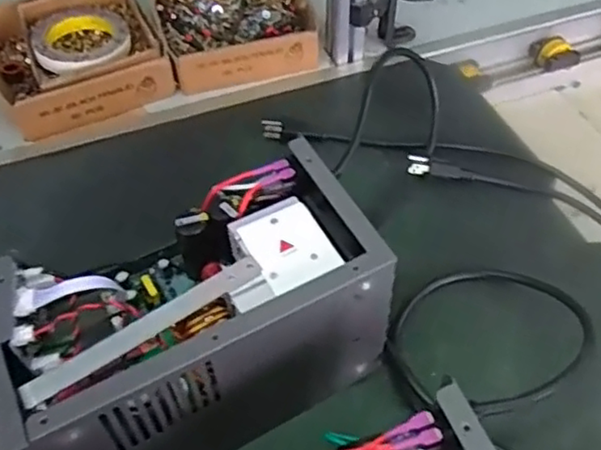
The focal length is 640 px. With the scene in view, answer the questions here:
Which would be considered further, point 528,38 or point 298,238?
point 528,38

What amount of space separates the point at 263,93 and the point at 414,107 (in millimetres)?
186

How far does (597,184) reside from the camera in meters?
0.77

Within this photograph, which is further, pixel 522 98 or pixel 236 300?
pixel 522 98

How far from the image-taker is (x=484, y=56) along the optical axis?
85.6 centimetres

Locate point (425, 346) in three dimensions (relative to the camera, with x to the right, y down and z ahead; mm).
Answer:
(108, 103, 552)

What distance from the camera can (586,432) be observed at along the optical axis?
51.1 centimetres

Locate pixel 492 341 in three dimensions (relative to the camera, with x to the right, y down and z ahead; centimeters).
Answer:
(16.7, 9.9, 55.1)

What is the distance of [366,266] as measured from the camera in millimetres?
427

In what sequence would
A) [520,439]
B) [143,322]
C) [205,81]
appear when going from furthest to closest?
[205,81] → [520,439] → [143,322]

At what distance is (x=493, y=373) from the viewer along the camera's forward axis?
0.53 metres

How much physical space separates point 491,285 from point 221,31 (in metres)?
0.47

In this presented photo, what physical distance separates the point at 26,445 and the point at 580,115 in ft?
2.51

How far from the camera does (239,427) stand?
505mm

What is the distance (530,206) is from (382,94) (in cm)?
23.4

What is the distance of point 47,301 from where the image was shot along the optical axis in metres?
0.43

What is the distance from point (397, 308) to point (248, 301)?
19.5 centimetres

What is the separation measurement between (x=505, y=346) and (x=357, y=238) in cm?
19.9

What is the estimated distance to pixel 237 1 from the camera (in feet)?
2.84

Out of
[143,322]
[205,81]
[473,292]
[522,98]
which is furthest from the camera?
[522,98]

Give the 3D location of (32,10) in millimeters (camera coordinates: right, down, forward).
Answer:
(-326, -265, 798)

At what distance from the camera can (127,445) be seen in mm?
419
